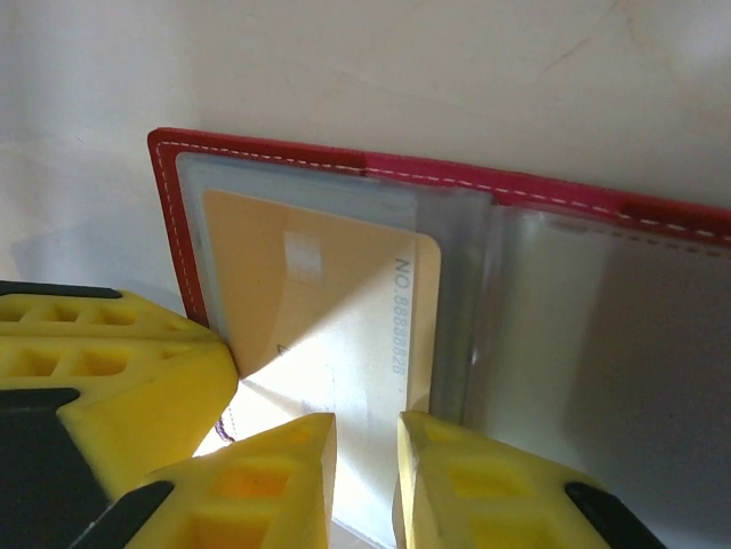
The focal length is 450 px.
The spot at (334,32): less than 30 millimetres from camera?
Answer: No
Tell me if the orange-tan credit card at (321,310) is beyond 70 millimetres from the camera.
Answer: Yes
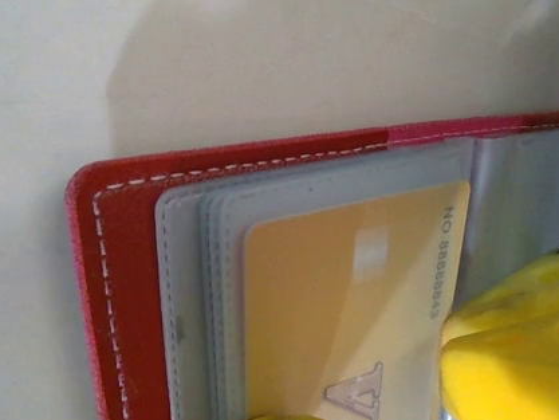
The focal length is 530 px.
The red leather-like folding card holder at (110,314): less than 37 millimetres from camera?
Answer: No
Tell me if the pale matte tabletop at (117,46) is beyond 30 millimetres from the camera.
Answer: Yes
